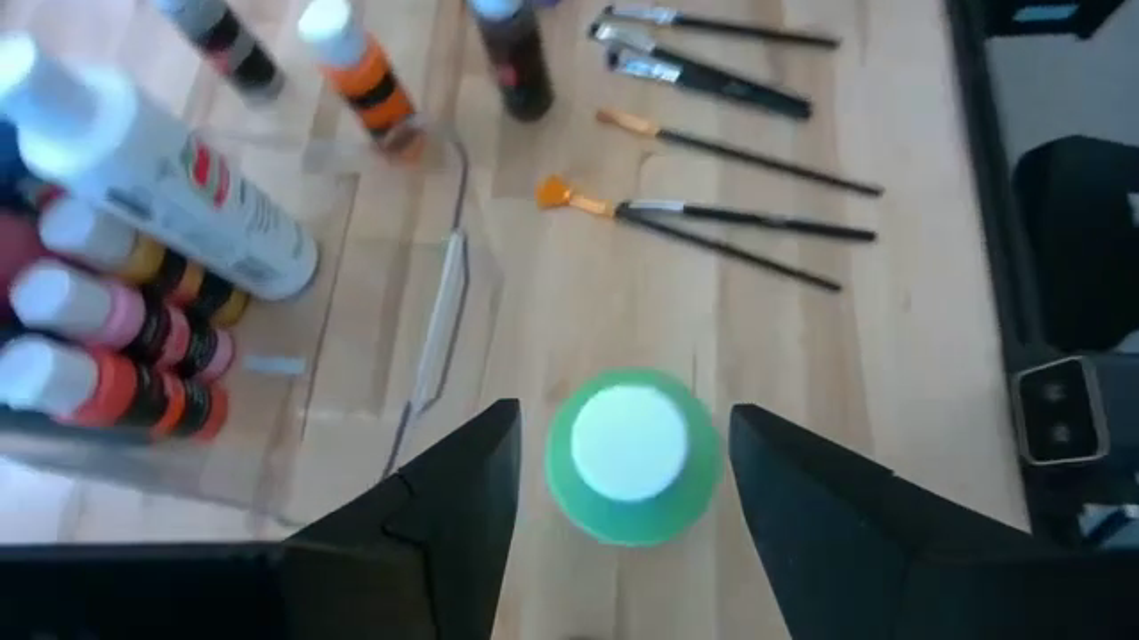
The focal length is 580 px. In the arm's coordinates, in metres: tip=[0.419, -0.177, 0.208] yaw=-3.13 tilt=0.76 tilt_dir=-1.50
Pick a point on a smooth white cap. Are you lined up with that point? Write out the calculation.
Smooth white cap: at (630, 429)
Going straight down, the gripper lands at: (624, 453)
Error right in the image: about 0.001 m
Error up in the image: about 0.006 m
Image right, in the arm's axes = (cos(yaw), sin(yaw)) = (cos(-3.13), sin(-3.13)) = (-1.000, -0.012)
Image up, in the arm's axes = (-sin(yaw), cos(yaw)) = (0.012, -1.000)
Move = error right * image right + error up * image up = 0.001 * (-1.000, -0.012) + 0.006 * (0.012, -1.000) = (-0.001, -0.006) m
New position = tip + move = (0.419, -0.177) + (-0.001, -0.006) = (0.418, -0.183) m
Length of the move = sqrt((-0.001)^2 + (-0.006)^2) = 0.006 m
Lined up (within 0.02 m)? 0.006 < 0.02, so yes
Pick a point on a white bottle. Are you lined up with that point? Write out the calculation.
White bottle: at (104, 144)
Going straight down, the gripper lands at: (624, 453)
Error right in the image: about -0.191 m
Error up in the image: about 0.122 m
Image right, in the arm's axes = (cos(yaw), sin(yaw)) = (cos(-3.13), sin(-3.13)) = (-1.000, -0.012)
Image up, in the arm's axes = (-sin(yaw), cos(yaw)) = (0.012, -1.000)
Move = error right * image right + error up * image up = -0.191 * (-1.000, -0.012) + 0.122 * (0.012, -1.000) = (0.192, -0.120) m
New position = tip + move = (0.419, -0.177) + (0.192, -0.120) = (0.611, -0.297) m
Length of the move = sqrt(0.192^2 + (-0.120)^2) = 0.226 m
Lined up (within 0.02 m)? 0.226 >= 0.02, so no
